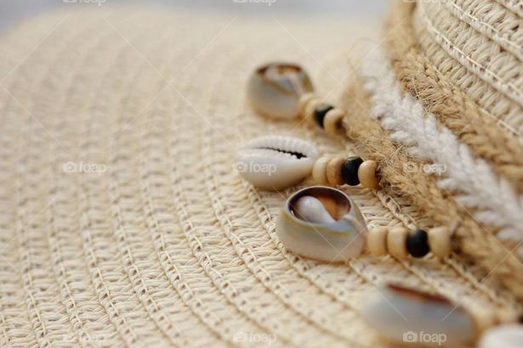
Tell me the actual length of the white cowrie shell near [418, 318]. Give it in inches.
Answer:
0.7
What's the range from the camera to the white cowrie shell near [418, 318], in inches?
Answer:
9.2
